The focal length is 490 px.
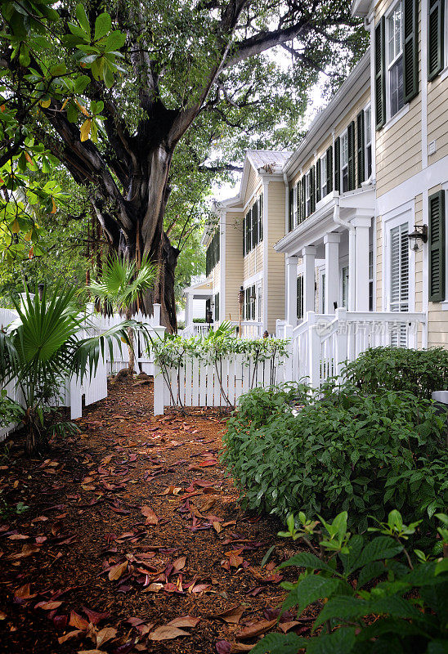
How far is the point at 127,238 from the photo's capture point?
1296 cm

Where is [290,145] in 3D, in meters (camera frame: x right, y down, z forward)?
(2.79, -7.62, 20.73)

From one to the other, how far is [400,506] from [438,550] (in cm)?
37

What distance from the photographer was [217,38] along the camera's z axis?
35.9 ft

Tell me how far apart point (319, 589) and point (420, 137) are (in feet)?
24.3

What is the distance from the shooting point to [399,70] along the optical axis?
8.12 metres

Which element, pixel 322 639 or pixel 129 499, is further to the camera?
pixel 129 499

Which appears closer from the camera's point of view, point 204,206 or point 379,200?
point 379,200

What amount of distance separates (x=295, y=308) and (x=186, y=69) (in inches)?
290

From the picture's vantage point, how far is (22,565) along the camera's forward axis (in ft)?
10.1

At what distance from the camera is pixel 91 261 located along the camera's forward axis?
16609 mm

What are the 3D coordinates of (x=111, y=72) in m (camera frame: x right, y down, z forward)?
(-0.65, -1.48, 2.88)

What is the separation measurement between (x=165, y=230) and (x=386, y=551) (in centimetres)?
2282

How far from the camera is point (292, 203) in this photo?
711 inches

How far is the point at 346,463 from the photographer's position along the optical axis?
3.08 meters

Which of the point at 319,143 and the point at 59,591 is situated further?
the point at 319,143

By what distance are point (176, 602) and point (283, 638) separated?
165 cm

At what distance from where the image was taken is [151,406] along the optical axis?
811 centimetres

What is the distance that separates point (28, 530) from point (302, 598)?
3.01 meters

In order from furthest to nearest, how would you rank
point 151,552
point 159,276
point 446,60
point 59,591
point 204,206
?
1. point 204,206
2. point 159,276
3. point 446,60
4. point 151,552
5. point 59,591

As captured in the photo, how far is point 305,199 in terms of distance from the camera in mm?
16016

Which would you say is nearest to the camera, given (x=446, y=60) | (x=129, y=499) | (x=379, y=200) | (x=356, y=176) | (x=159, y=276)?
(x=129, y=499)

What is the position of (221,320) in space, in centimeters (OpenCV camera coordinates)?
(-14, -35, 2497)
